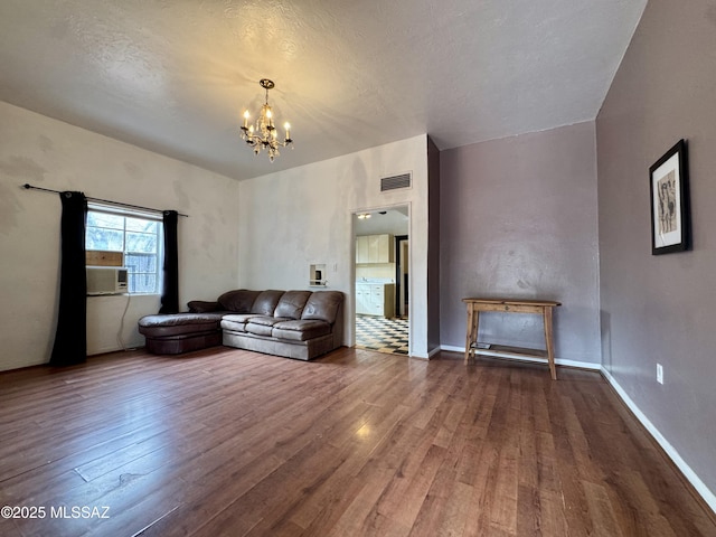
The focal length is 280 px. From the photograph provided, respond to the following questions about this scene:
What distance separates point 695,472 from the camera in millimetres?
1440

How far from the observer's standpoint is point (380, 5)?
1941 millimetres

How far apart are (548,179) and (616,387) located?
242cm

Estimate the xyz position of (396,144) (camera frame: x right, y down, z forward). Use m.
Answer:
(0.55, -1.77, 4.00)

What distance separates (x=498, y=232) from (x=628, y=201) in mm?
1505

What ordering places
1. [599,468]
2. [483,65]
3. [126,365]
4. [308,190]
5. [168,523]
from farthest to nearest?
1. [308,190]
2. [126,365]
3. [483,65]
4. [599,468]
5. [168,523]

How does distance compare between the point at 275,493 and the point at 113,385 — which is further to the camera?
the point at 113,385

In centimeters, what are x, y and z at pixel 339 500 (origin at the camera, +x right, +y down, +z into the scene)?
(-9, 113, 137)

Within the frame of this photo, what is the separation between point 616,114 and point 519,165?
1.17 metres

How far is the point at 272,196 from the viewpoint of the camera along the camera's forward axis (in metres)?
5.29

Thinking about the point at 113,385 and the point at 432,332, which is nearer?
the point at 113,385

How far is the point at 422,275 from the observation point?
3758 millimetres

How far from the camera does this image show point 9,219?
321cm

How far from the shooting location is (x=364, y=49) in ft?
7.65

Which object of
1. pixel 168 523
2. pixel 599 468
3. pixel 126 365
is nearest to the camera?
pixel 168 523

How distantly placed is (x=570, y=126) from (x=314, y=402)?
427 cm

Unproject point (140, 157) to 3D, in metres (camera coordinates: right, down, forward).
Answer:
(-3.31, -1.70, 4.27)

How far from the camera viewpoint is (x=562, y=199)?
347cm

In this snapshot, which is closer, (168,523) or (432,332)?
(168,523)

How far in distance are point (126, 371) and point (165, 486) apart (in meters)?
2.40

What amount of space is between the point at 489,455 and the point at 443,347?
248cm

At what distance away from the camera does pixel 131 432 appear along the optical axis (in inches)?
77.7

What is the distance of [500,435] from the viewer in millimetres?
1927
